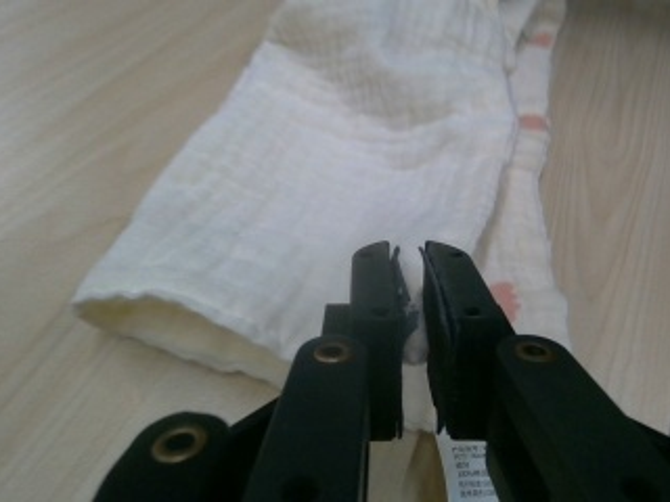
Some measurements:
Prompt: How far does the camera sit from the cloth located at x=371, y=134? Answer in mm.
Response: That's 185 mm.

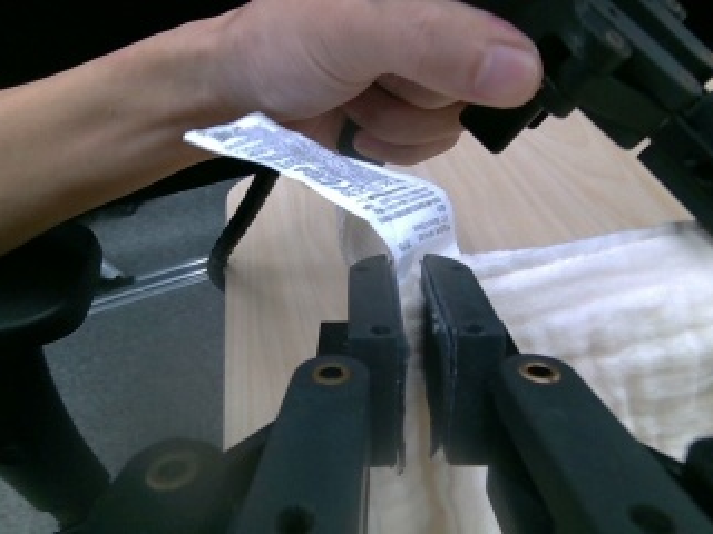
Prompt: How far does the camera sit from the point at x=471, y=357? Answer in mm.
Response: That's 74 mm.

